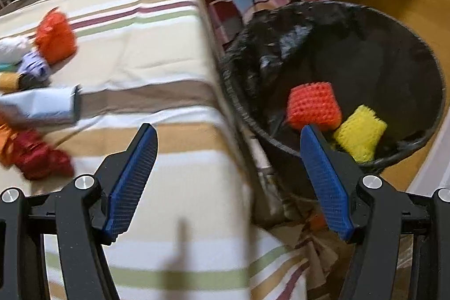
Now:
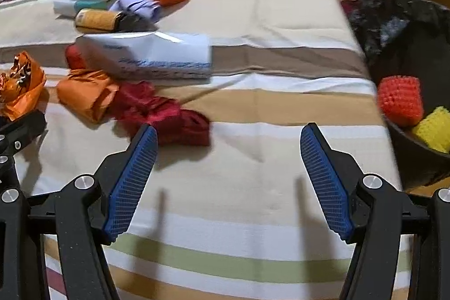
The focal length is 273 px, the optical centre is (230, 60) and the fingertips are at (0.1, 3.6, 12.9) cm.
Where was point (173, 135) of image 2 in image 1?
[45, 170]
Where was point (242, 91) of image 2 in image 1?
[96, 130]
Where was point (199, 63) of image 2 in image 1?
[64, 111]
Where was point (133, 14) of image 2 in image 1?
[29, 74]
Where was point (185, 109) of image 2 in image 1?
[53, 149]
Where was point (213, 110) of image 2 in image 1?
[76, 147]
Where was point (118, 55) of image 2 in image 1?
[13, 111]
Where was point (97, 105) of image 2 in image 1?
[5, 151]
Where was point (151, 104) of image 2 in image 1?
[30, 147]
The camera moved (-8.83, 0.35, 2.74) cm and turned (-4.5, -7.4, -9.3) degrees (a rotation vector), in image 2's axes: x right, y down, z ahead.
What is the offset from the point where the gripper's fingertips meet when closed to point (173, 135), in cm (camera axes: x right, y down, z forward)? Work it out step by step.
Same point in image 1: (45, 170)
Lens distortion: too large to triangulate
Depth ≈ 13.9 cm
Right of the camera ≈ -3.0 cm
Down from the camera ≈ 4.0 cm
Offset = (right, down, depth) - fingertips = (-3.0, 4.0, 13.9) - (0.1, 3.6, 12.9) = (-3.1, 0.4, 1.0) cm
Would closing now pinch that exact spot? maybe
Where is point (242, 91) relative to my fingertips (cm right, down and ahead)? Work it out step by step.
Same point in image 1: (96, 130)
Lens distortion: too large to triangulate
Depth ≈ 16.9 cm
Right of the camera = (x - centre x) * depth / focal length = (242 - 230) * 16.9 / 273 = 0.7 cm
Down from the camera = (y - centre y) * depth / focal length = (91 - 60) * 16.9 / 273 = 1.9 cm
Offset = (right, down, depth) - fingertips = (0.7, 1.9, 16.9) - (0.1, 3.6, 12.9) = (0.6, -1.7, 4.0) cm
Would closing now pinch that exact spot? no
